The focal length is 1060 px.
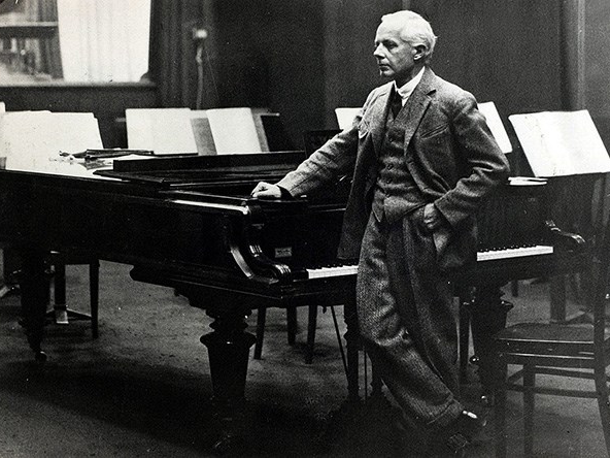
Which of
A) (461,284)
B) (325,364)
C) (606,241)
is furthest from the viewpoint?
(325,364)

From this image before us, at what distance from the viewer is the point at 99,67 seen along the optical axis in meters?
8.79

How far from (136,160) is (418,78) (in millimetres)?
1599

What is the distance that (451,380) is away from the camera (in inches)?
132

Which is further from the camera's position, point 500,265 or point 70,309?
point 70,309

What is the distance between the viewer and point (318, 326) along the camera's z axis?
19.8 feet

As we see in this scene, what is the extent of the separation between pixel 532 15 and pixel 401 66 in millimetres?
3783

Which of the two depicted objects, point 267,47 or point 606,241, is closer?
point 606,241

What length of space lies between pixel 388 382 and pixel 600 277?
72 cm

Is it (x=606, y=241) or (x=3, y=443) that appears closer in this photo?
(x=606, y=241)

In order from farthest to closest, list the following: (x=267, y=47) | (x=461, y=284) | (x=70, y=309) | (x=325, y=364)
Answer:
(x=267, y=47)
(x=70, y=309)
(x=325, y=364)
(x=461, y=284)

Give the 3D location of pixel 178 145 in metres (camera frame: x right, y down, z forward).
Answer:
(-0.64, -0.42, 5.36)

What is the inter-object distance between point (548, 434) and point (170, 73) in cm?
574

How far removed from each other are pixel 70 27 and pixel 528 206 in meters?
5.54

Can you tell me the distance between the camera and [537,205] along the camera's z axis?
4.19 meters

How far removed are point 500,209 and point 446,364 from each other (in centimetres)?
99

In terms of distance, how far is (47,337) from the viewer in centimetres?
580

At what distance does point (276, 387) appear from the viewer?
472 centimetres

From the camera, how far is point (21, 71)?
334 inches

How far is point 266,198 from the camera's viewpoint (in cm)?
350

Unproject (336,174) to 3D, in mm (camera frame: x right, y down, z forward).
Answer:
(107, -184, 3596)

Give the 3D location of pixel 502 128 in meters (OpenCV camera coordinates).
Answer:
(0.93, -0.48, 5.01)

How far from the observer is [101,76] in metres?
8.74
